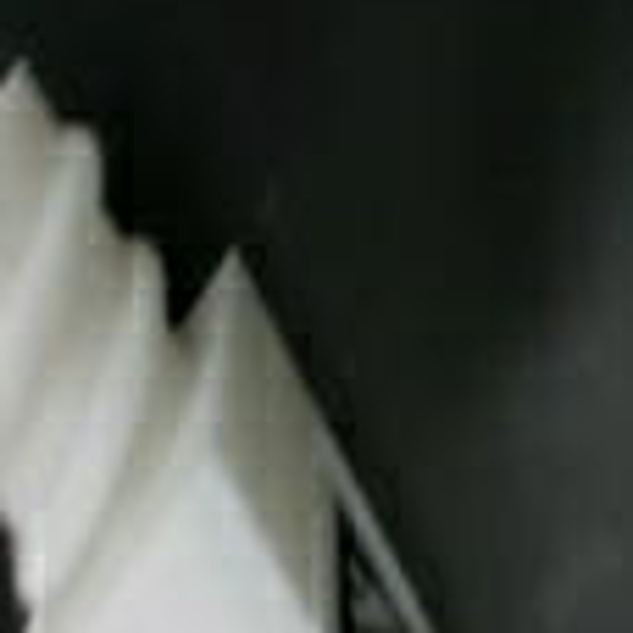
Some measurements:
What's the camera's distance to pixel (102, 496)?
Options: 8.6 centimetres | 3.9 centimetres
8.6 centimetres
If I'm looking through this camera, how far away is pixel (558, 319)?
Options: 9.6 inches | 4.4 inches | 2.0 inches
4.4 inches
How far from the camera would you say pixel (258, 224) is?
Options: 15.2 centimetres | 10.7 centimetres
10.7 centimetres
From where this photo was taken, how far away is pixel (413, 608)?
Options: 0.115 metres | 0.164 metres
0.115 metres
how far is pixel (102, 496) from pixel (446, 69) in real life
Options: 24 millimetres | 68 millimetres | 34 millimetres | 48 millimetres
48 millimetres
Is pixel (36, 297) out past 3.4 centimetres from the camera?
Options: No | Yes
Yes
